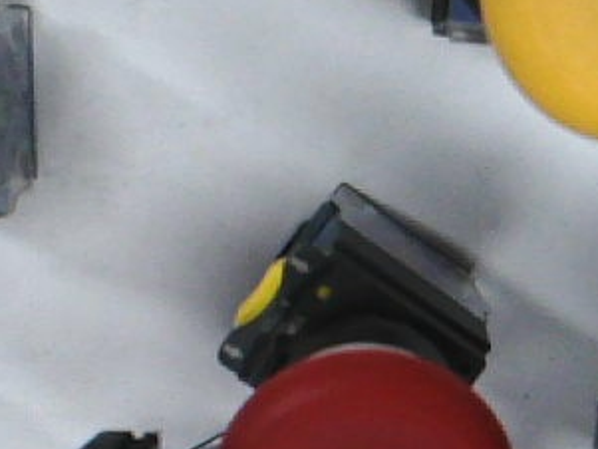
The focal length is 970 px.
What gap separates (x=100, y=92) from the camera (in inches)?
7.32

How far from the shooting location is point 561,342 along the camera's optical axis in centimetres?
19.5

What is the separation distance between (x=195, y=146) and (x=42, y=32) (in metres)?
0.034

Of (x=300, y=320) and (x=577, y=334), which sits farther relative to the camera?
(x=577, y=334)

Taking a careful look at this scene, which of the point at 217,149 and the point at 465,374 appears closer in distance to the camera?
the point at 465,374

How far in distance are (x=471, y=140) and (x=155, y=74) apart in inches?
2.37

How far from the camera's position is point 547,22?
4.07 inches

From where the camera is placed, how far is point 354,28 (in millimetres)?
180

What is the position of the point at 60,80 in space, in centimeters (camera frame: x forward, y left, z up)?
(18.6, 4.4, 2.6)

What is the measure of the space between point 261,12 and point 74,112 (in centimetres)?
4.0

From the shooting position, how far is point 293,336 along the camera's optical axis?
0.154 meters

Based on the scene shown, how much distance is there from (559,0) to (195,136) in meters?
0.097

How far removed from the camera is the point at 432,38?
0.179 m

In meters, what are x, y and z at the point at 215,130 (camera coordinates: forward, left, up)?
(0.187, 0.016, 0.018)

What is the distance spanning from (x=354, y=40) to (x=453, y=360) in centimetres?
6.2

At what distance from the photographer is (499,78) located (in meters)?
0.181

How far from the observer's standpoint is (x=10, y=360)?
0.203 metres

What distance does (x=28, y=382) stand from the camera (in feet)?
0.669

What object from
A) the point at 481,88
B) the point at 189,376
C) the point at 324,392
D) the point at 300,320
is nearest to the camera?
the point at 324,392

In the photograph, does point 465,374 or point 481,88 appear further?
point 481,88

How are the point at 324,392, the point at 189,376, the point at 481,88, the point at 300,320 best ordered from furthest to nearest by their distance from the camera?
1. the point at 189,376
2. the point at 481,88
3. the point at 300,320
4. the point at 324,392

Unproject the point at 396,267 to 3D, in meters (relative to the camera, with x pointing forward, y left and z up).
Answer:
(0.161, -0.016, -0.007)
